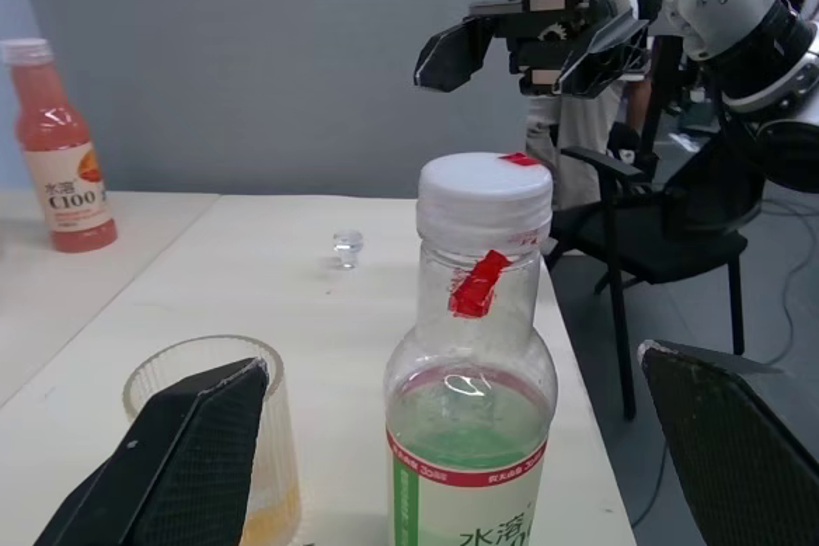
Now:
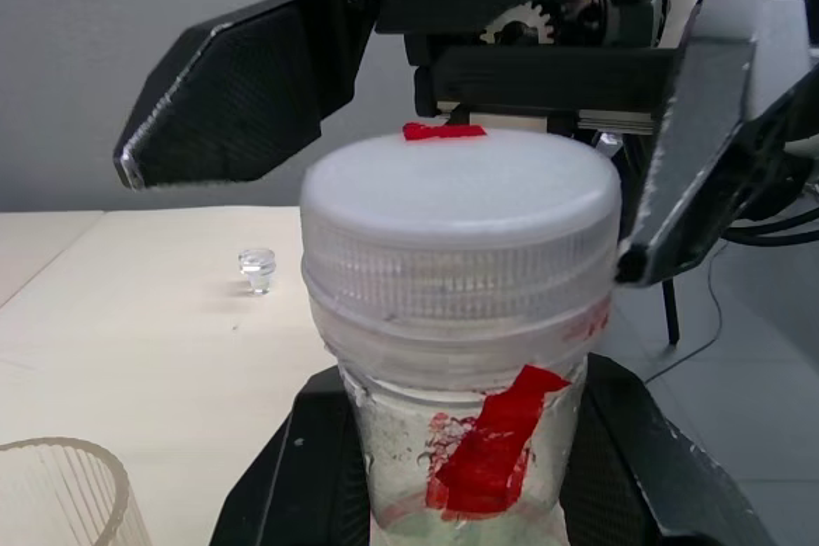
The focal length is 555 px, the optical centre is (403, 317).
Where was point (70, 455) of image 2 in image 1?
[244, 345]
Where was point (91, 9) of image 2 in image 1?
[222, 26]
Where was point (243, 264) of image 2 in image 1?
[337, 243]
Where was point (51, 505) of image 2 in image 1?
hidden
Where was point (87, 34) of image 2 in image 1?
[217, 46]
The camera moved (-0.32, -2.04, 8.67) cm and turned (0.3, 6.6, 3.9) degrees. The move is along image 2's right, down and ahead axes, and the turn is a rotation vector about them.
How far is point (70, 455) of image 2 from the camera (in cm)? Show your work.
Match in image 1: (244, 345)
Lens distortion: small
Corrected for the turn = (244, 345) rotated by (-0.3, -6.6, -3.9) degrees = (175, 363)
Disparity in x = 175 - 70 = 105 px
Pixels from centre = 175 - 403 = -228 px
Depth = (focal length · move right - pixels from centre · move ahead) / disparity = (555 · (-0.32) - (-228) · 8.67) / 105 = (-177.6 - (-1976.76)) / 105 = 1799.16 / 105 = 17.1 cm
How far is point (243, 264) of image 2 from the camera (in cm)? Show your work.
Match in image 1: (337, 243)
Lens distortion: small
Corrected for the turn = (337, 243) rotated by (-0.3, -6.6, -3.9) degrees = (266, 251)
Disparity in x = 266 - 243 = 23 px
Pixels from centre = 266 - 403 = -137 px
Depth = (focal length · move right - pixels from centre · move ahead) / disparity = (555 · (-0.32) - (-137) · 8.67) / 23 = (-177.6 - (-1187.79)) / 23 = 1010.19 / 23 = 43.9 cm
